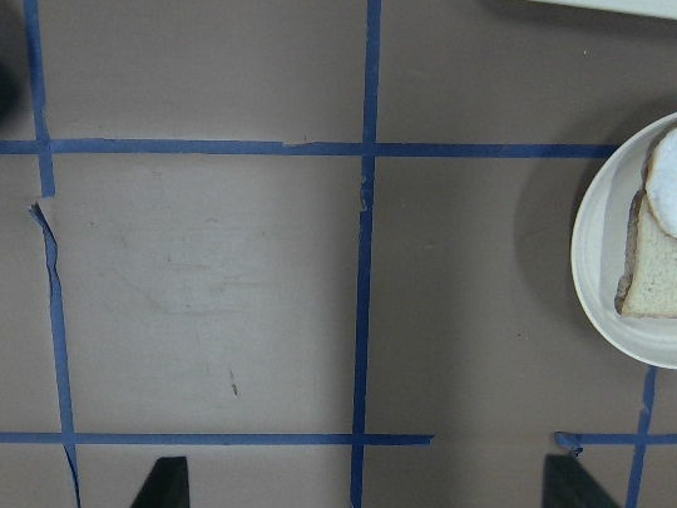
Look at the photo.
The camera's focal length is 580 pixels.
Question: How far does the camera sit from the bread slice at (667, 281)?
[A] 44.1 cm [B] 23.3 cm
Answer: A

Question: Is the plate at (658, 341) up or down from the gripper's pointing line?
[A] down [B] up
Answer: A

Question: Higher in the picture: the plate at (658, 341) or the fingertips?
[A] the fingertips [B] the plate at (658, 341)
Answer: B

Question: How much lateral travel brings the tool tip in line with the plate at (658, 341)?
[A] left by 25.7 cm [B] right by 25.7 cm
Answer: B

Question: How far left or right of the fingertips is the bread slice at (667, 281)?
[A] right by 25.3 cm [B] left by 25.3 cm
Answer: A

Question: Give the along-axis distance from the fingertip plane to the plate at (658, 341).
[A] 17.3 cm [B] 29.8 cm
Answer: B

